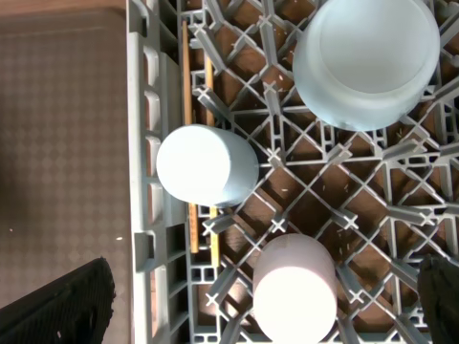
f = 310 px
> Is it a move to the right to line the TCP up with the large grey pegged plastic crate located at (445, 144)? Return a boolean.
true
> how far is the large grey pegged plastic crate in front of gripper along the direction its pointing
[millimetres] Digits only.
204
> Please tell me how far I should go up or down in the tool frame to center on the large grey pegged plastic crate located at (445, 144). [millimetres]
28 down
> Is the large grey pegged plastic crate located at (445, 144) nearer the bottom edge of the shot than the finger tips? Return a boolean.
false
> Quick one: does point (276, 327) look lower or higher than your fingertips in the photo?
lower
